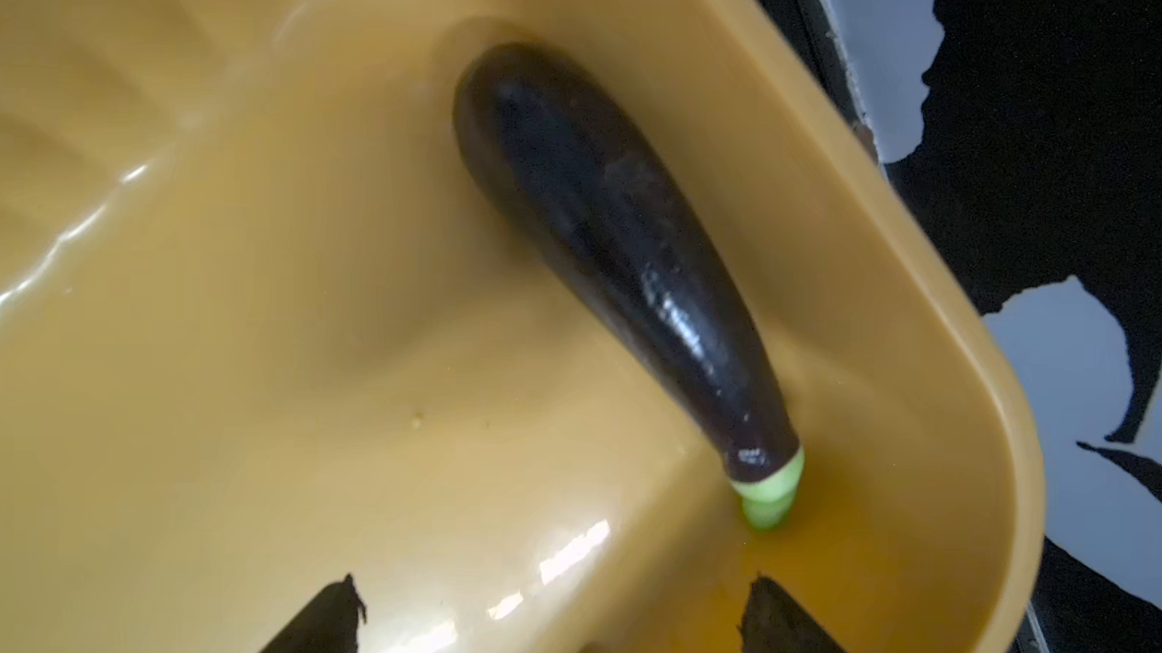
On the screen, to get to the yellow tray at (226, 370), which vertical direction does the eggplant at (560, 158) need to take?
down

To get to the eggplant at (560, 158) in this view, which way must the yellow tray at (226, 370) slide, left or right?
right

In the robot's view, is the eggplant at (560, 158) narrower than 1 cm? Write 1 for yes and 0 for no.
0

